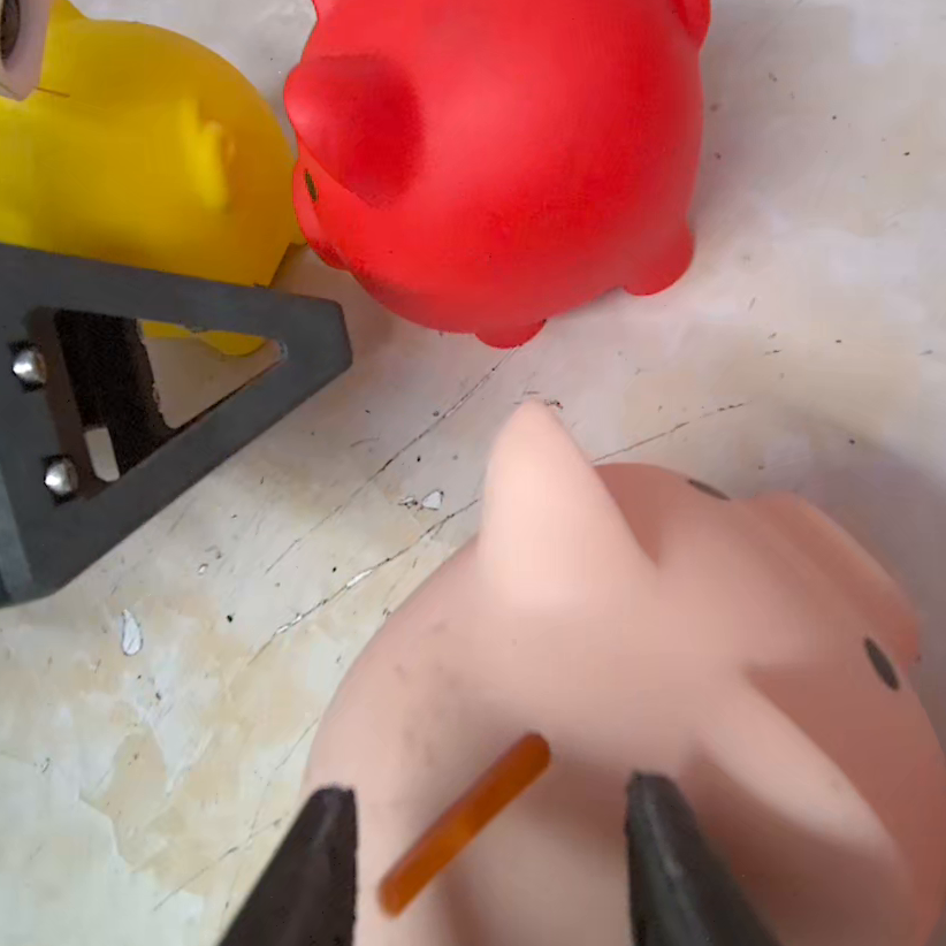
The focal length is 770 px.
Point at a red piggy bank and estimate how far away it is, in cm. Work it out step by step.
Location: (494, 108)
Edge pixels: (290, 119), (699, 124)
Apparent span = √((699 - 290)² + (124 - 119)²) = 409 px
Actual span ≈ 10.2 cm
Depth = focal length × actual span / apparent span = 770 × 10.2 / 409 = 19.2 cm
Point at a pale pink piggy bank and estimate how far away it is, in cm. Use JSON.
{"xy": [655, 620], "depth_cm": 11.3}
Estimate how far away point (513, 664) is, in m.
0.116
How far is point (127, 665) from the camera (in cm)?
26.6
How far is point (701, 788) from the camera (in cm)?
10.2
